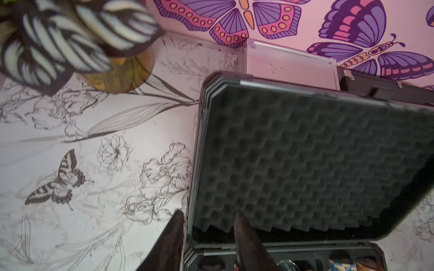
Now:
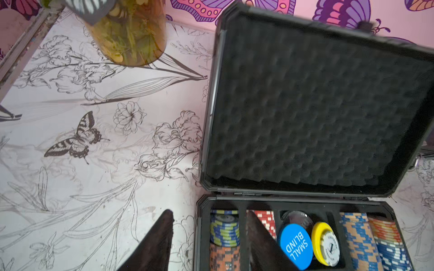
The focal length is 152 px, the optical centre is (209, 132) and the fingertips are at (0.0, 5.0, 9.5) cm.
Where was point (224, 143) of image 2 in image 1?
[212, 199]
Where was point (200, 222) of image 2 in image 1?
out of view
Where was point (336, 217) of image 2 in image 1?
[324, 264]
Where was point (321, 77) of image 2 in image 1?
[323, 136]
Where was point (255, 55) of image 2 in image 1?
[246, 119]
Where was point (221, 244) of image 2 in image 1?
out of view
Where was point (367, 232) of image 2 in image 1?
out of view
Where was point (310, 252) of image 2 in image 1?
out of view
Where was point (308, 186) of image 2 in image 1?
[299, 234]
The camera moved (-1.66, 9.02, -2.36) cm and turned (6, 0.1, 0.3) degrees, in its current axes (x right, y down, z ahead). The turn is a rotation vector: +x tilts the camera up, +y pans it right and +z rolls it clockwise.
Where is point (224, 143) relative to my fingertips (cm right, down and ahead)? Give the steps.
Match in image 1: (212, 199)
Lens distortion: small
With the camera's turn undone = (212, 199) rotated by (-6, -0.1, -0.3) degrees = (212, 219)
Shift in y = 219 - 143 = 76 px
Pixels from centre = 219 - 132 = 87 px
Depth = (focal length * move down - pixels from centre * move ahead) / shift = (152 * 9.02 - 87 * (-2.36)) / 76 = (1371.04 - (-205.32)) / 76 = 1576.36 / 76 = 20.7 cm
Right of the camera ≈ 1.9 cm
Down from the camera ≈ 1.5 cm
Offset = (right, down, depth) - fingertips = (1.9, 1.5, 20.7) - (0.0, 5.0, 9.5) = (1.9, -3.5, 11.2) cm
Is that point where the fingertips would close? no
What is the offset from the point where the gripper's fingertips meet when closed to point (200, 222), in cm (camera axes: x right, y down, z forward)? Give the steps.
Match in image 1: out of view, so can't triangulate
Depth ≈ 19.7 cm
Right of the camera ≈ -1.2 cm
Down from the camera ≈ 10.9 cm
Offset = (right, down, depth) - fingertips = (-1.2, 10.9, 19.7) - (0.0, 5.0, 9.5) = (-1.2, 5.9, 10.2) cm
Is that point where the fingertips would close? no
